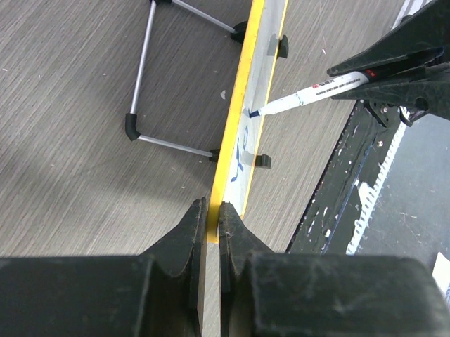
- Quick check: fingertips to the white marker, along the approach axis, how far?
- Something like 0.086 metres.
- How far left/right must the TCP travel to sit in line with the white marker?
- Around 0.082 metres right.
